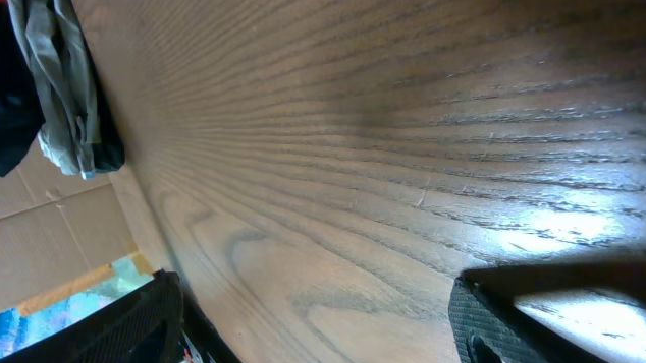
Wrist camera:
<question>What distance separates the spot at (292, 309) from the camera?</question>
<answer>197 millimeters.</answer>
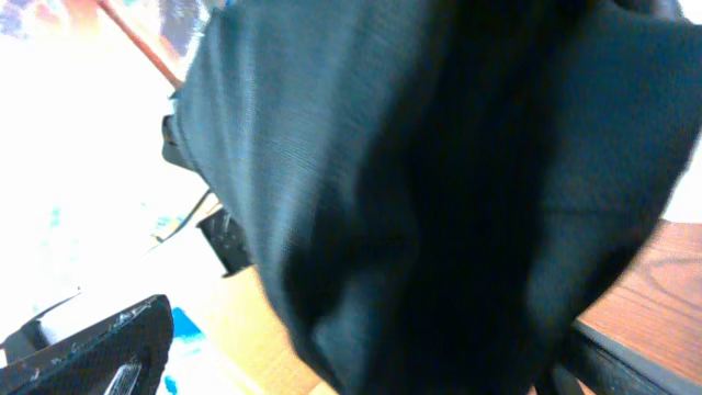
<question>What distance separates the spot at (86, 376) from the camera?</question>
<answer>65 millimeters.</answer>
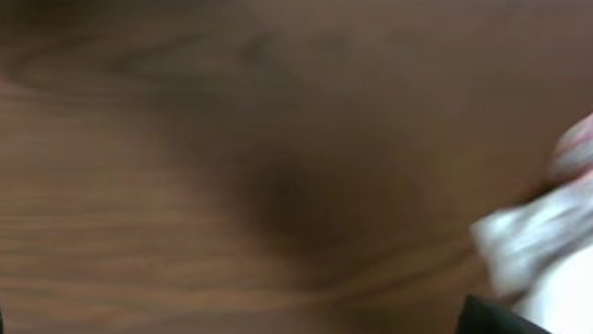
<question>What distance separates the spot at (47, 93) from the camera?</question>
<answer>410 millimeters.</answer>
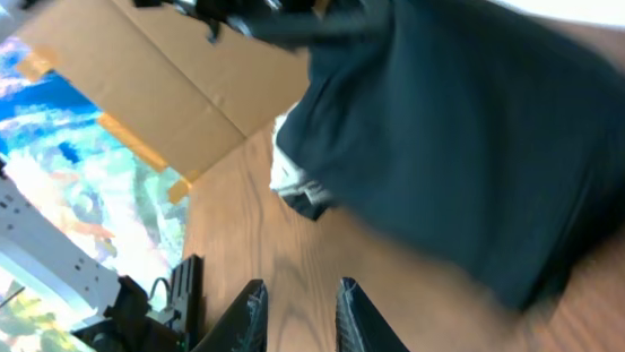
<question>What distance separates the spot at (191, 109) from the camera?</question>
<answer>927 millimeters.</answer>
